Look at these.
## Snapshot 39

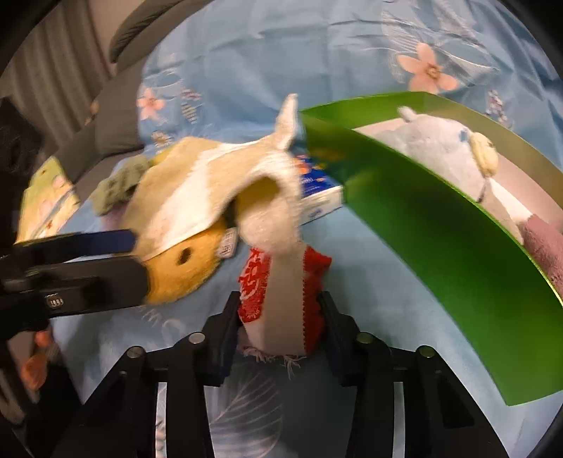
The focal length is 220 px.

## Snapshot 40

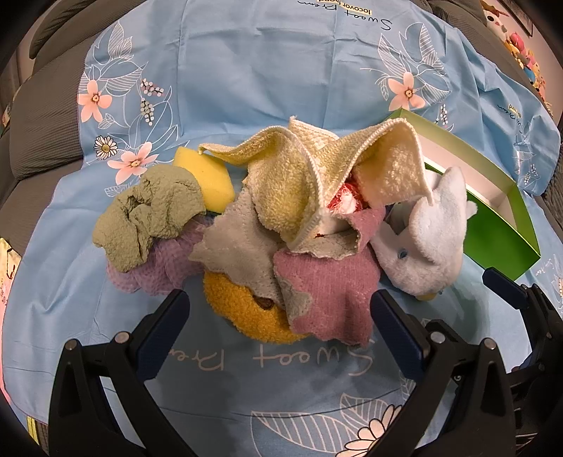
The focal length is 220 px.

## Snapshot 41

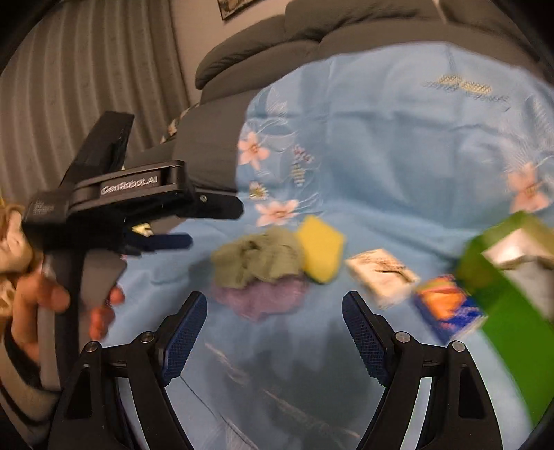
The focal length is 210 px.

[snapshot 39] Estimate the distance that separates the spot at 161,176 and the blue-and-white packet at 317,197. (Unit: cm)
17.1

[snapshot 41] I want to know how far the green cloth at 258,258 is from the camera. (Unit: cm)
20.9

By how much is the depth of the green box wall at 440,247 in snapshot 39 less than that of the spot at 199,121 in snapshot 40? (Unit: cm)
24.6

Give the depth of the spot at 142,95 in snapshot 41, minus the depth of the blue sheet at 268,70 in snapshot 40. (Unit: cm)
74.8

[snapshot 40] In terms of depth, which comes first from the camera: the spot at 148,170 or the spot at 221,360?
spot at 221,360

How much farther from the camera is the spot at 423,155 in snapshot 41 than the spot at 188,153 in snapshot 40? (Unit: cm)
5.4

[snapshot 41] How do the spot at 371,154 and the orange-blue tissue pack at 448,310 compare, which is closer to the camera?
orange-blue tissue pack at 448,310

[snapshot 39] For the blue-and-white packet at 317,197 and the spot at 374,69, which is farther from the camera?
spot at 374,69

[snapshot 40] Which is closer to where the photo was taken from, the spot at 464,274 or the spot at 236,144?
spot at 464,274

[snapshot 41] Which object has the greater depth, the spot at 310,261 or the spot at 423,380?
spot at 310,261

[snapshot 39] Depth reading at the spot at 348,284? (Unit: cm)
13.4

